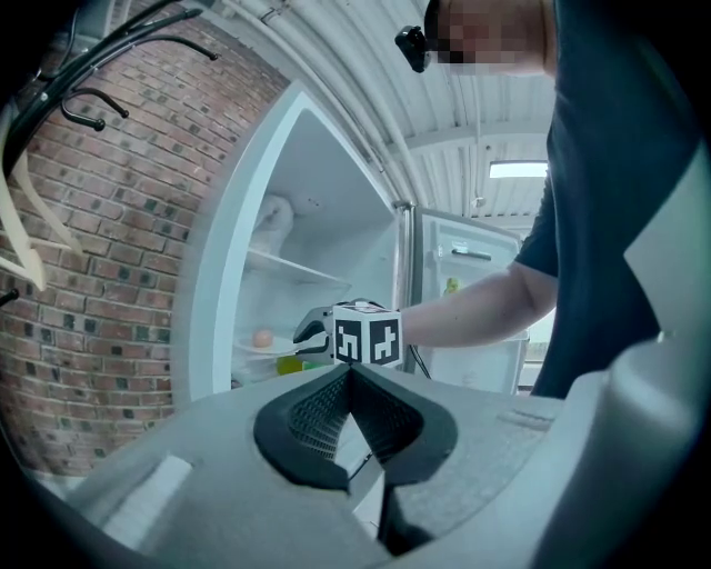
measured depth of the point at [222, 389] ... 11.7 centimetres.
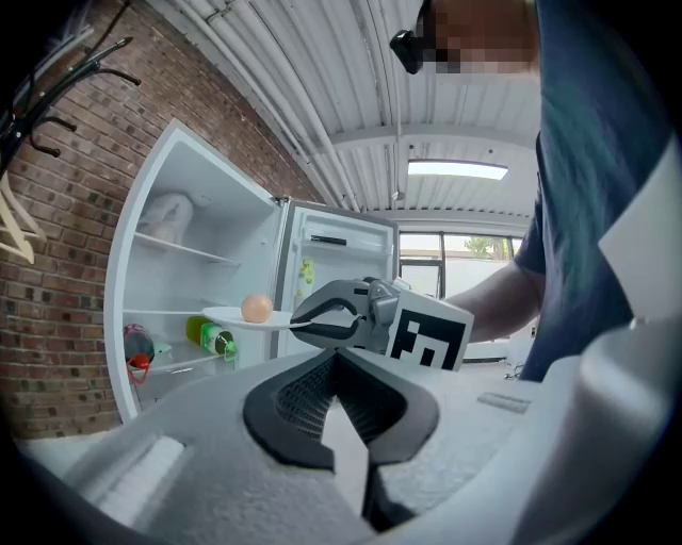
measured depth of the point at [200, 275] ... 65.2 centimetres.
